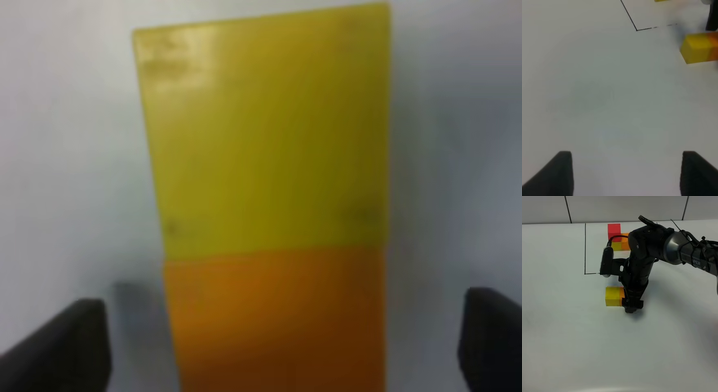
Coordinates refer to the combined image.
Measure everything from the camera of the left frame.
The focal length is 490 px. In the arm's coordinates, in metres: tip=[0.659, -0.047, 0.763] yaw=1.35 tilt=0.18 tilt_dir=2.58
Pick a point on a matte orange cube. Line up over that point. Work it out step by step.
Matte orange cube: at (274, 319)
Spot straight below the gripper: (278, 325)
Error right in the image: about -0.002 m
Error up in the image: about 0.009 m
Image right, in the arm's axes = (cos(yaw), sin(yaw)) = (cos(1.35), sin(1.35)) = (0.219, 0.976)
Image up, in the arm's axes = (-sin(yaw), cos(yaw)) = (-0.976, 0.219)
Move = error right * image right + error up * image up = -0.002 * (0.219, 0.976) + 0.009 * (-0.976, 0.219) = (-0.009, 0.000) m
New position = tip + move = (0.659, -0.047) + (-0.009, 0.000) = (0.650, -0.047) m
Distance to move = sqrt((-0.009)^2 + 0.000^2) = 0.009 m
Lined up to begin with (within 0.02 m)? 0.009 < 0.02, so yes
